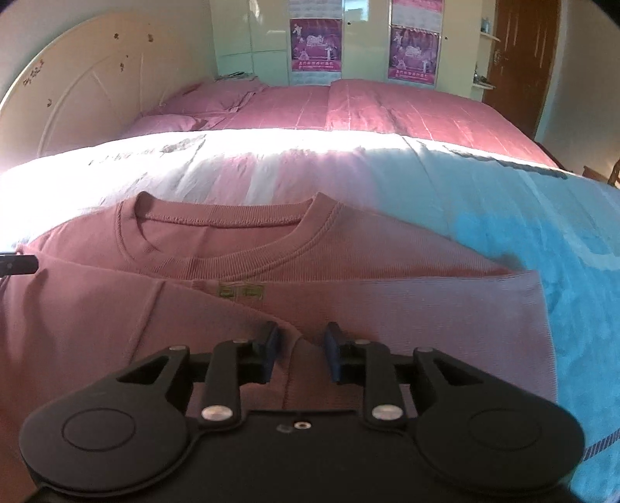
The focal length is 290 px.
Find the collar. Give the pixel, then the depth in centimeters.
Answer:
(225, 236), 21.1 centimeters

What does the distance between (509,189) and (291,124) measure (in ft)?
3.011

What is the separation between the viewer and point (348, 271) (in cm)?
18.4

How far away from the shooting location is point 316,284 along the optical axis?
0.174m

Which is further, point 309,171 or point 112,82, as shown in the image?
point 112,82

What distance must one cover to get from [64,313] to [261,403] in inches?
7.13

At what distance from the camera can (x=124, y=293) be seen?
178 mm

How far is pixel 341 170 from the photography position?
0.263 meters

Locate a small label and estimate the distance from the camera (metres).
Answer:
(240, 290), 0.170 metres

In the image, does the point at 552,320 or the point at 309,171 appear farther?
the point at 309,171

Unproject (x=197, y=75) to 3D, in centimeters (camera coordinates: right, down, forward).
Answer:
(-76.8, -133.0, 153.0)

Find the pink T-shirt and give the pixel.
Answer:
(407, 306)

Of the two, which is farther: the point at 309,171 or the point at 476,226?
the point at 309,171

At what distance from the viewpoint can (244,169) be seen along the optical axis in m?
0.270

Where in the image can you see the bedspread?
(562, 271)

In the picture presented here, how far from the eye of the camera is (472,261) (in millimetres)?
189

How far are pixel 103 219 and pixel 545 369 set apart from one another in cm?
39.3

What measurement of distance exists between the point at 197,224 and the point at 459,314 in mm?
205

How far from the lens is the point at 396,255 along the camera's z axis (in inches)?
7.61

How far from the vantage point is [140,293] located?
0.574 ft

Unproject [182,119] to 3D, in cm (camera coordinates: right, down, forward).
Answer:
(-54.0, -64.4, 102.2)
